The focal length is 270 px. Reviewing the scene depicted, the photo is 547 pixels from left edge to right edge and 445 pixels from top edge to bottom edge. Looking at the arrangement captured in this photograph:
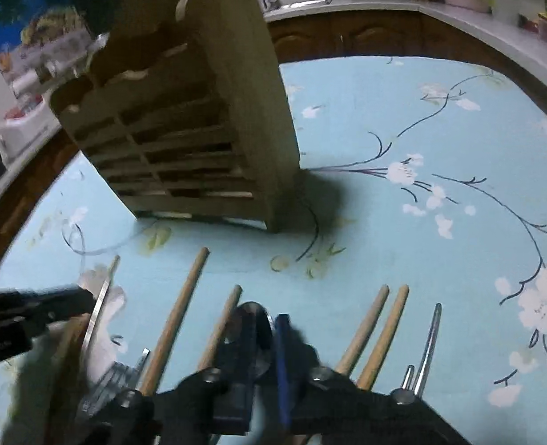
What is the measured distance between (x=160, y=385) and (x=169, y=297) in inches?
2.15

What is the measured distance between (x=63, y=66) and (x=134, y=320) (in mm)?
2041

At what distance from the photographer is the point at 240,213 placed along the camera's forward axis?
0.17 metres

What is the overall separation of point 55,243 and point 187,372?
0.25 metres

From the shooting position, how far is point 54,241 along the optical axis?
0.827ft

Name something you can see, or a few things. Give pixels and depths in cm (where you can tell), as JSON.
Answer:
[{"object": "white counter", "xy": [478, 21]}, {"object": "metal spoon", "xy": [253, 324], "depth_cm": 10.6}, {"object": "fork", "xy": [114, 380], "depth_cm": 12.3}, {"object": "metal utensil", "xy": [429, 346], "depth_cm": 9.9}]

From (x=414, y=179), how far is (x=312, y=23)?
102.5 centimetres

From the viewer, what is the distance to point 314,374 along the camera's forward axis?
0.07 meters

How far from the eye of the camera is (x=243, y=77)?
11.5 centimetres

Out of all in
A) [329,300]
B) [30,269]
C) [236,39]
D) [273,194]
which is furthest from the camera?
[30,269]

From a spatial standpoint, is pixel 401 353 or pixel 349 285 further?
pixel 349 285

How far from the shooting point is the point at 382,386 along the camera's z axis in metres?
0.09

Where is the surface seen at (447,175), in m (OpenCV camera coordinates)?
(0.120, -0.036, 0.161)

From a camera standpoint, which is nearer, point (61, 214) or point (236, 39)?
point (236, 39)

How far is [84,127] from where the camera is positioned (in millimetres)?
146

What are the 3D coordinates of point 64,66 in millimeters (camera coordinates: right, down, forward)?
(-1372, -1117, 1216)

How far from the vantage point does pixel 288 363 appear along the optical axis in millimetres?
81

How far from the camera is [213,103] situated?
0.360 feet
